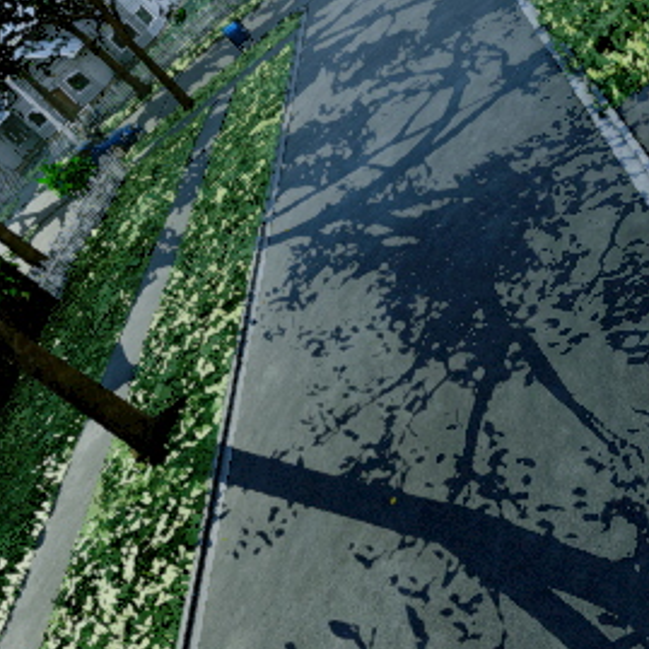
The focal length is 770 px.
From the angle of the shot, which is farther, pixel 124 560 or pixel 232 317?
pixel 232 317

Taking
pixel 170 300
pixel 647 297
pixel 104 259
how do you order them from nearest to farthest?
pixel 647 297
pixel 170 300
pixel 104 259

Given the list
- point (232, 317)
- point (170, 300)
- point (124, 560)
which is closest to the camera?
point (124, 560)

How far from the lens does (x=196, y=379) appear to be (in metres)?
13.7

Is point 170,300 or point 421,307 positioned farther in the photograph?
point 170,300

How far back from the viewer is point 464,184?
453 inches

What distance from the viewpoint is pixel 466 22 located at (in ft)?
50.8

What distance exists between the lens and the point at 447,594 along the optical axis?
294 inches

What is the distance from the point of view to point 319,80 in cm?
2017

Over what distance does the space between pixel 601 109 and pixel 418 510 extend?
5847 millimetres

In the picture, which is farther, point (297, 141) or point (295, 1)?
point (295, 1)

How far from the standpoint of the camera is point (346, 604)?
27.3 ft

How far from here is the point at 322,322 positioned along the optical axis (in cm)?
1201

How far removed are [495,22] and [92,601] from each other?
11873 millimetres

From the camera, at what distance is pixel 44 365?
39.6 ft

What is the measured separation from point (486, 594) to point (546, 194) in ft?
16.4

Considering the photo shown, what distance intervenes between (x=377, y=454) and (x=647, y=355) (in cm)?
331

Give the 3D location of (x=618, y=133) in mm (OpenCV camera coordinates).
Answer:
(3858, -2490, 9573)

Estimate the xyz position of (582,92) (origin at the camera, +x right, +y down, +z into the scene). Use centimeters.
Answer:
(383, -342, 1074)

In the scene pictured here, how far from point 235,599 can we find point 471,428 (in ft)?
11.1

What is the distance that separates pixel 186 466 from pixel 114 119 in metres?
33.4

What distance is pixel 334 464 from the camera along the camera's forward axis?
975 centimetres

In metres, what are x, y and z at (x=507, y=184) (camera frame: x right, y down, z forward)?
(2.62, -2.01, 10.66)
